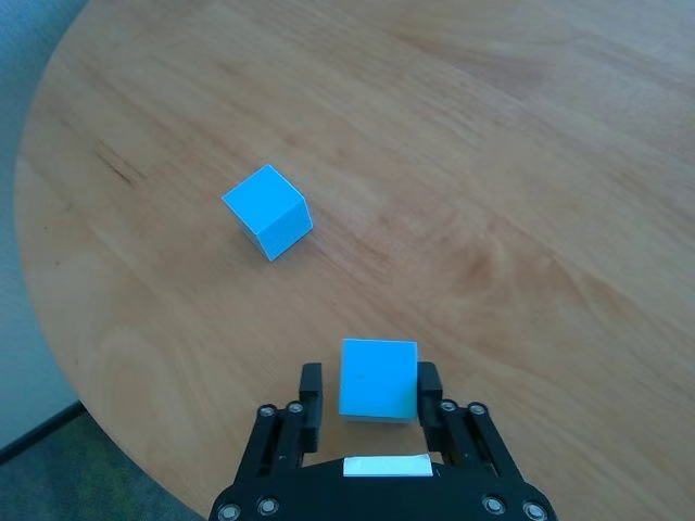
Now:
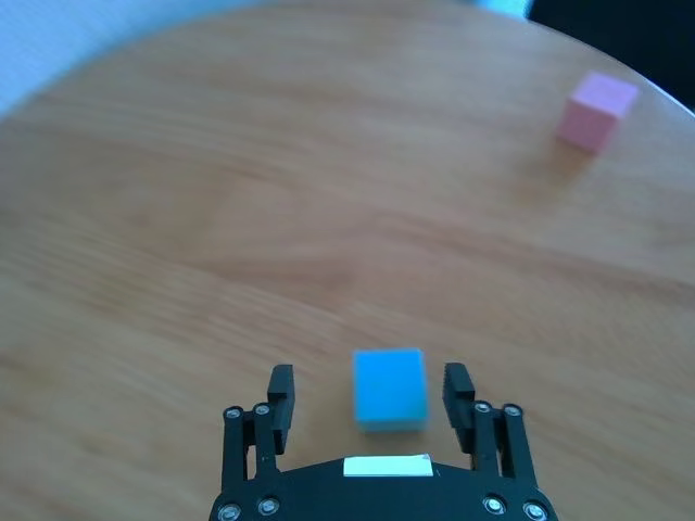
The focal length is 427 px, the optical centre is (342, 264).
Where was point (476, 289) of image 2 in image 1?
[661, 112]
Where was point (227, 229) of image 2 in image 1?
[433, 16]
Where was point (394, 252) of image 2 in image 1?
[588, 67]
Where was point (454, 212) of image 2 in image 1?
[659, 47]
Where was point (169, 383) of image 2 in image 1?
[362, 114]
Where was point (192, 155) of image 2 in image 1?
out of view
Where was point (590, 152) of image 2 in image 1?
out of view
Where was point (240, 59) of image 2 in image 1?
out of view
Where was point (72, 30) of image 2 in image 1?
out of view
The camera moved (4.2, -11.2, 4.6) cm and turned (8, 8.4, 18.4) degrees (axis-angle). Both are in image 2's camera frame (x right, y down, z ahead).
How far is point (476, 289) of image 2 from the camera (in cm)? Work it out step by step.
Same point in image 1: (661, 112)
Lens distortion: small
Without the rotation = (661, 112) rotated by (-8, -8.4, -18.4) degrees = (516, 114)
Disparity in y = 114 − 289 = -175 px
Pixels from centre = 114 − 264 = -150 px
Depth = (focal length × move down − pixels from centre × move ahead) ÷ disparity = (427 × (-11.2) − (-150) × 4.6) ÷ (-175) = (-4782.4 − (-690)) ÷ (-175) = -4092.4 ÷ (-175) = 23.4 cm
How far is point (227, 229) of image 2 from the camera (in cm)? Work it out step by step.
Same point in image 1: (433, 16)
Lens distortion: small
Without the rotation = (433, 16) rotated by (-8, -8.4, -18.4) degrees = (299, 86)
Disparity in y = 86 − 229 = -143 px
Pixels from centre = 86 − 264 = -178 px
Depth = (focal length × move down − pixels from centre × move ahead) ÷ disparity = (427 × (-11.2) − (-178) × 4.6) ÷ (-143) = (-4782.4 − (-818.8)) ÷ (-143) = -3963.6 ÷ (-143) = 27.7 cm
